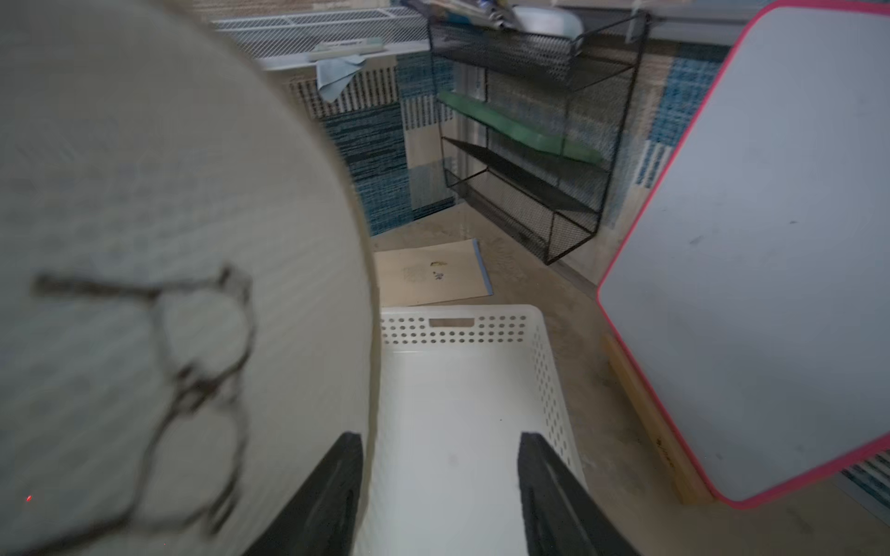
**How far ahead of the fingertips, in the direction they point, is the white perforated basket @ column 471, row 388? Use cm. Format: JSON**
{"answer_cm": 27.7}

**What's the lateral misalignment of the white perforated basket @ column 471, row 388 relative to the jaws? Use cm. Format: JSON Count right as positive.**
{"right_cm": 4.3}

